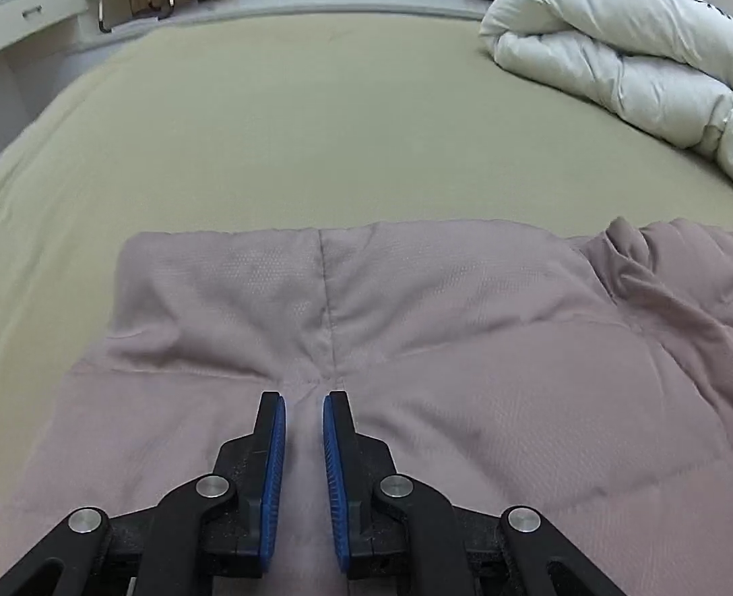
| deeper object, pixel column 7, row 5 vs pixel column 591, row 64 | pixel column 7, row 5 |
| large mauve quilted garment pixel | column 450, row 393 |
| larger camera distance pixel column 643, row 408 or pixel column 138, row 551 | pixel column 643, row 408 |
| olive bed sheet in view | Y |
